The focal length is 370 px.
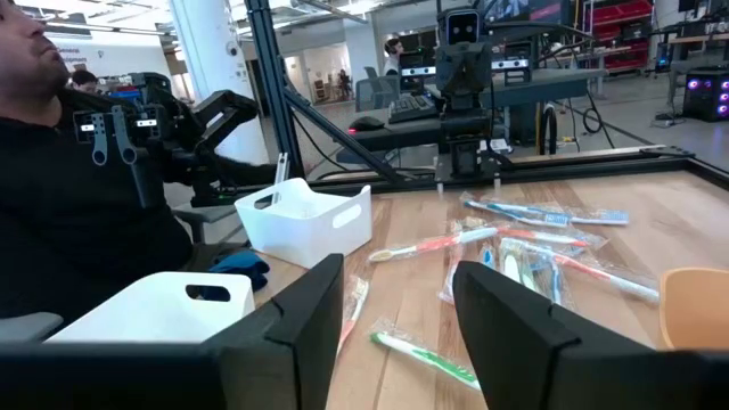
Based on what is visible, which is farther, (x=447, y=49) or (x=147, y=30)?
(x=147, y=30)

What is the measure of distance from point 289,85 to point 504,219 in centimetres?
49.3

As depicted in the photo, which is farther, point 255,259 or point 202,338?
point 255,259

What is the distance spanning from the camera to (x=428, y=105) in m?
1.236

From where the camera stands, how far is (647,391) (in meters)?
0.043

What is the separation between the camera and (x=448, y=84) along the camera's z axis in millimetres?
515

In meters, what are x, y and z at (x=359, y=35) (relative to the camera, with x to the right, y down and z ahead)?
(-0.070, -2.041, 4.414)

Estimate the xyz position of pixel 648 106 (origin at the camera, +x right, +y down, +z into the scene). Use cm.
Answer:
(353.6, -125.2, 458.7)

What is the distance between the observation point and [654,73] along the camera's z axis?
4808 millimetres

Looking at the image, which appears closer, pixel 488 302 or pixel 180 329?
pixel 488 302

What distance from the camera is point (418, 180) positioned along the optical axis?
29.72 inches

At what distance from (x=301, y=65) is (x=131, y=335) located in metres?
4.512

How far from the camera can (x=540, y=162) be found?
0.751m

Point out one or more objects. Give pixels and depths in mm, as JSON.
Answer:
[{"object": "green toothbrush", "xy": [422, 355], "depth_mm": 314}]

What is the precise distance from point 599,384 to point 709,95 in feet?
16.704

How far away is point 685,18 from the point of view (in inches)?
172.48

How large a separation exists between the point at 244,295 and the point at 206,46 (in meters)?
3.428

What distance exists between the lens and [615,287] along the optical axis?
1.235 feet
